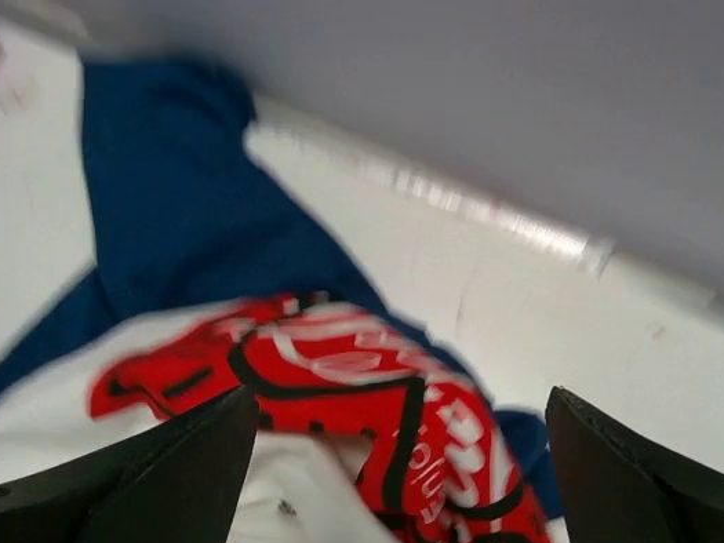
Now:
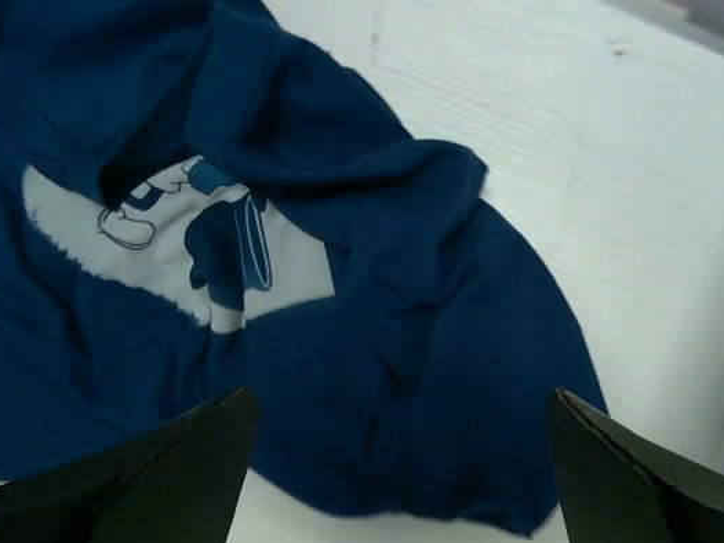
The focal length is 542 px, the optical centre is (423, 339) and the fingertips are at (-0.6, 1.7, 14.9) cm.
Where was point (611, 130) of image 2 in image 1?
[653, 393]
